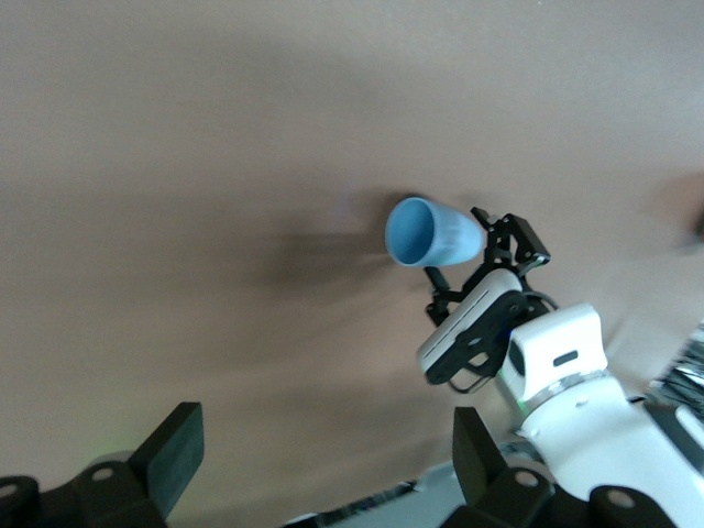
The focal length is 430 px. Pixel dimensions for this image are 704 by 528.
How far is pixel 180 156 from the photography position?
1.191 ft

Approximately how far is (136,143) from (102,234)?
0.285 ft

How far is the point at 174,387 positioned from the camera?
49.3 cm

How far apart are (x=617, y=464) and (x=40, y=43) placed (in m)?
0.492

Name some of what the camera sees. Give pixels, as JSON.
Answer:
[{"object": "cup", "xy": [429, 232]}]

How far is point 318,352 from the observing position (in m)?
0.579

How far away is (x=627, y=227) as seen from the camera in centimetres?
81.1

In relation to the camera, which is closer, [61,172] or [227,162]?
[61,172]

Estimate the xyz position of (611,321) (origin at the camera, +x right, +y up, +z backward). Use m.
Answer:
(0.617, -0.128, -1.021)

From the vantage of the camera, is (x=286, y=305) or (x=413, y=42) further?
(x=286, y=305)

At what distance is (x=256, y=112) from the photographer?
0.374m

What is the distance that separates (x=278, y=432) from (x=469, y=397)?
0.424 meters

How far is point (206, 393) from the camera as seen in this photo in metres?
0.521

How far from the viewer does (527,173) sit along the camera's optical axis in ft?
1.937

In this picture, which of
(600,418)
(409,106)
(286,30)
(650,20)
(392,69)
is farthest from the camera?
(650,20)

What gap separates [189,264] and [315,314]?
0.174 metres

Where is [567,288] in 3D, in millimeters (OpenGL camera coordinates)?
(411, -39, -824)

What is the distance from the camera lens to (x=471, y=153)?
520 mm
